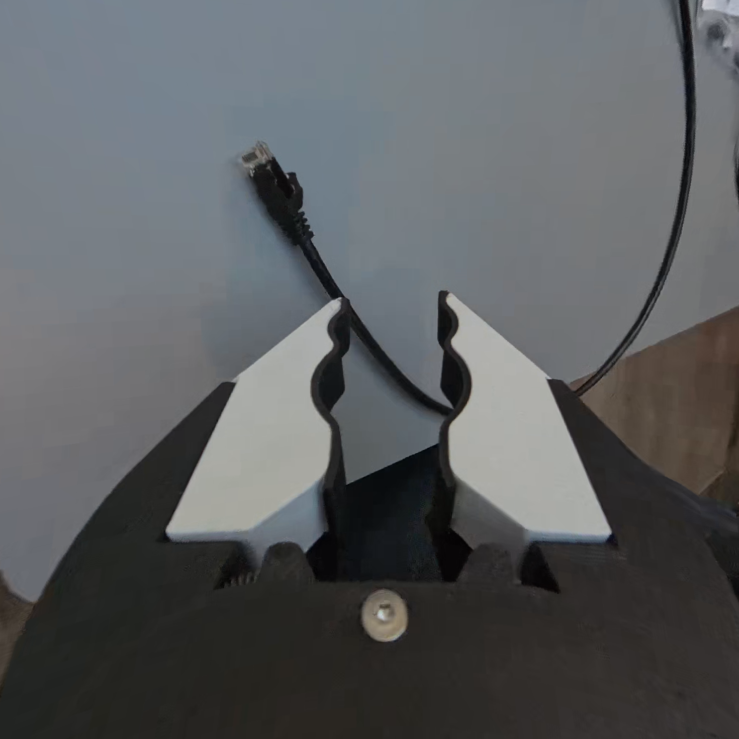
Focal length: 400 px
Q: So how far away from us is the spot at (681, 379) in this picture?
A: Approx. 211.6 cm
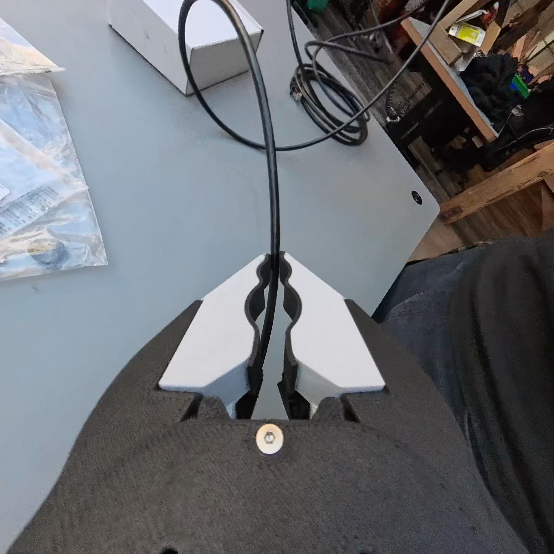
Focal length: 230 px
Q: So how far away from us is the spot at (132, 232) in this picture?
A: Approx. 20.7 cm
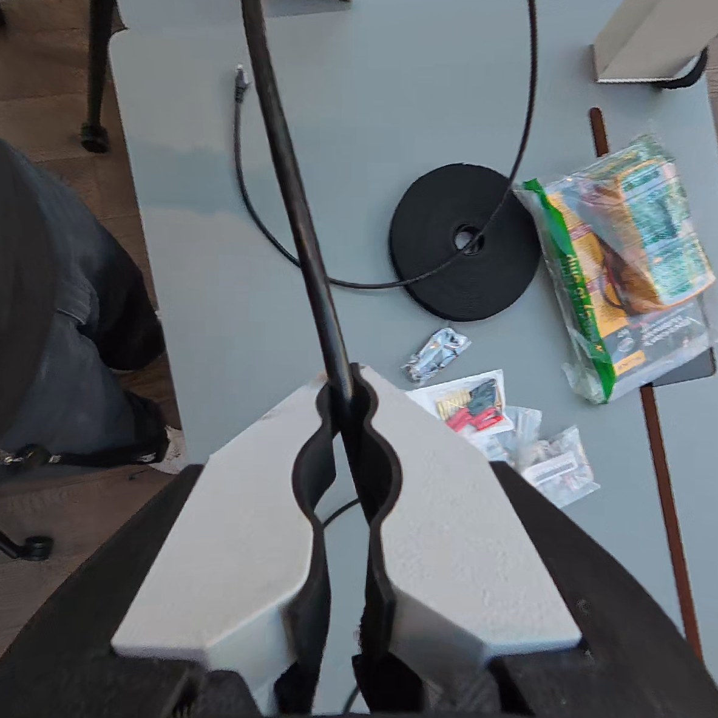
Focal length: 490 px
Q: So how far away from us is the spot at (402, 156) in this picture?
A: Approx. 64.4 cm
